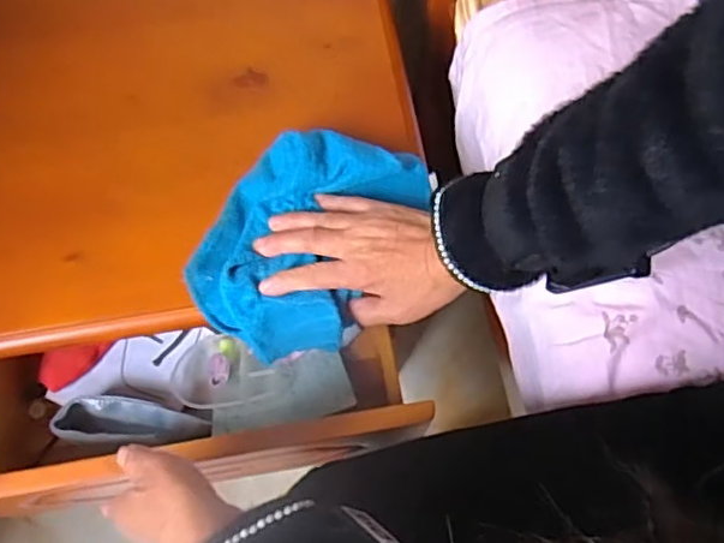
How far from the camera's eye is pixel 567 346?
511mm

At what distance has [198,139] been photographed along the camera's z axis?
0.59 metres

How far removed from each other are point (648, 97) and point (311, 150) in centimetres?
27.3

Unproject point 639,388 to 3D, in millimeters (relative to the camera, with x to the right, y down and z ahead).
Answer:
(198, 84, 489)

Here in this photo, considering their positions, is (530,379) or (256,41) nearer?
(530,379)

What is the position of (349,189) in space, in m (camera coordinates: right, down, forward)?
(-0.010, -0.066, 0.540)

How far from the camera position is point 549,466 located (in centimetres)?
43.6

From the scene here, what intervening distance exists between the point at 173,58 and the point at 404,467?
1.354 feet

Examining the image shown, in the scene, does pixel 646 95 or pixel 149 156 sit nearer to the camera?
pixel 646 95

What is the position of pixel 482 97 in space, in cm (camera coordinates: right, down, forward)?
(10.4, -15.1, 59.1)

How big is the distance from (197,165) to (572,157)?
342 mm

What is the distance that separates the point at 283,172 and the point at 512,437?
263 millimetres

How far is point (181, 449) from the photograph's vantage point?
1.708ft

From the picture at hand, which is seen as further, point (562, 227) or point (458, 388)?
point (458, 388)

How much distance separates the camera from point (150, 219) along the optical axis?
557 millimetres

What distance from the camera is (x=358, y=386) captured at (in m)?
0.69

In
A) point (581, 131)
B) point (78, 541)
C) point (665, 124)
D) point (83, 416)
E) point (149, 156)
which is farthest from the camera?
point (78, 541)

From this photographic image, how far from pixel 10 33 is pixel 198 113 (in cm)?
21.3

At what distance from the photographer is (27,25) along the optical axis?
630 mm

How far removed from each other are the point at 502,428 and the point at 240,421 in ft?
0.92

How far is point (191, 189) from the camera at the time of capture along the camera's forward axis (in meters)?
0.57

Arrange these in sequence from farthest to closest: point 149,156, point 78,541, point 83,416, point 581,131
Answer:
point 78,541, point 83,416, point 149,156, point 581,131

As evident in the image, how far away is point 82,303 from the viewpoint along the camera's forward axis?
521 millimetres
